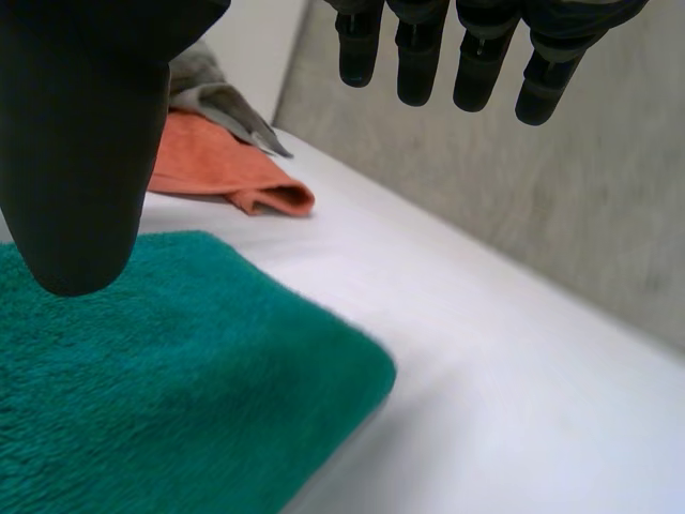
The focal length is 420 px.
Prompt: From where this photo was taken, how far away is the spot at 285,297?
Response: about 0.276m

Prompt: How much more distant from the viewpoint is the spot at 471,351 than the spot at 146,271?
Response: about 0.117m

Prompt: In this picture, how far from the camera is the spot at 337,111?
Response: about 0.860m

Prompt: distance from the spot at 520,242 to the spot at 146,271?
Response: about 0.580m

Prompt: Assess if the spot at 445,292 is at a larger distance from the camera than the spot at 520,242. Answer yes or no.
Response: no

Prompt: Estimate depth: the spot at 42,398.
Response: about 0.165m

